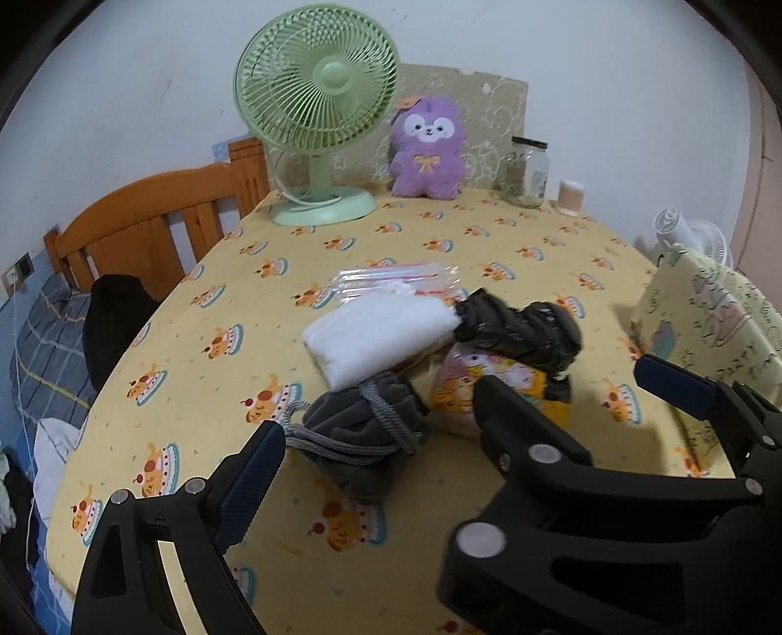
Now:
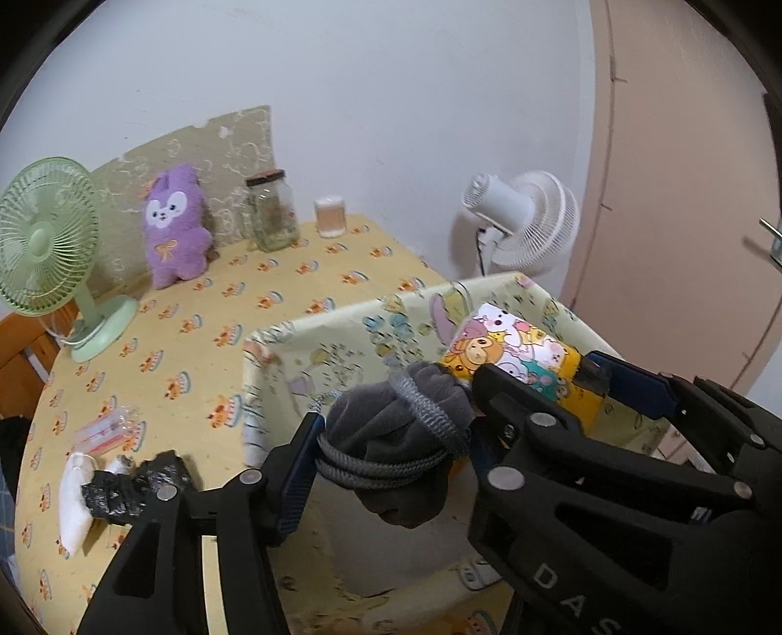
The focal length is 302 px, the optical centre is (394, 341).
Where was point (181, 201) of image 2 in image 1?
[448, 127]
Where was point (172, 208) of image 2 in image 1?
[439, 129]
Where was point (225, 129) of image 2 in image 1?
[487, 86]
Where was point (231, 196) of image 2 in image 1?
[480, 146]
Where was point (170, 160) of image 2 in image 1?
[430, 89]
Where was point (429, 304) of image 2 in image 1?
[726, 274]
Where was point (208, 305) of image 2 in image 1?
[484, 223]
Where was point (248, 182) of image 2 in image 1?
[514, 138]
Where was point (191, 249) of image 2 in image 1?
[451, 173]
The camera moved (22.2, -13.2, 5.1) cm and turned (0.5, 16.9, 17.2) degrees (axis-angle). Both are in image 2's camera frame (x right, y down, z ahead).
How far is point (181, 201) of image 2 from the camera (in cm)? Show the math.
In image 1: (448, 127)
Lens distortion: too large to triangulate
Depth: about 38.6 cm
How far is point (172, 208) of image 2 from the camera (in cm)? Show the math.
In image 1: (439, 129)
Lens distortion: too large to triangulate
Depth: about 38.0 cm
